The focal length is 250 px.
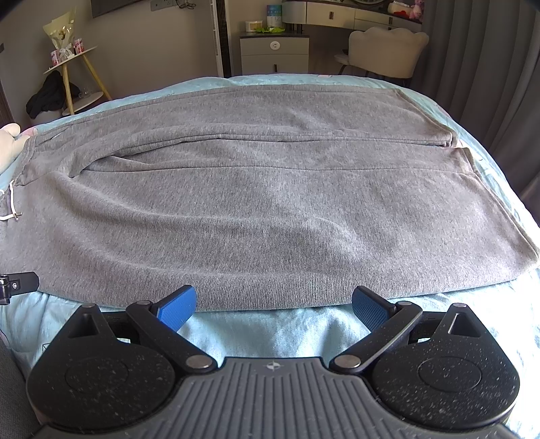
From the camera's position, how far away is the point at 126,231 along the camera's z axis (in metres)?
0.248

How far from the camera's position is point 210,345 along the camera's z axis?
0.582 feet

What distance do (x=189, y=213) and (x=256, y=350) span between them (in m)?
0.159

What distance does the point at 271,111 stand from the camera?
417 millimetres

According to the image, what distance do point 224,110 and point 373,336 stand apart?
450 millimetres

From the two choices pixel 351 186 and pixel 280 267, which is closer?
pixel 280 267

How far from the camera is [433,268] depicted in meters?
0.207

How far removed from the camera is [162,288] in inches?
7.44

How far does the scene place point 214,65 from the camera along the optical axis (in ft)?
5.002

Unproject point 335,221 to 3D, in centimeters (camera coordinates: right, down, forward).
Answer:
(6.4, -0.9, 25.5)

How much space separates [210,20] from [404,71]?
1.326 metres

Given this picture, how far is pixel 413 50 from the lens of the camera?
94.7 centimetres

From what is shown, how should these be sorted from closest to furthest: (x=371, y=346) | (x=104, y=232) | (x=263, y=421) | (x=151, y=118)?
1. (x=263, y=421)
2. (x=371, y=346)
3. (x=104, y=232)
4. (x=151, y=118)

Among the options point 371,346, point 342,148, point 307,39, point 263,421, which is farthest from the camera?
point 307,39

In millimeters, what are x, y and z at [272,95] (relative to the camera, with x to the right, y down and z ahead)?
(-1, -268, 455)

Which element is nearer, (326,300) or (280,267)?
(326,300)

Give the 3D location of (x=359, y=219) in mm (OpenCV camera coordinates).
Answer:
(92, -10, 258)

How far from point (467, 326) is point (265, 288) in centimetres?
15.3

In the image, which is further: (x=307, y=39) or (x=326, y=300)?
(x=307, y=39)

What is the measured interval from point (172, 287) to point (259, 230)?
0.098 metres

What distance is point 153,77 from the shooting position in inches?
59.77

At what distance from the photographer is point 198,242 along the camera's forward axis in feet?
0.779

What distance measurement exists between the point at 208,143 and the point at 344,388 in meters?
0.344
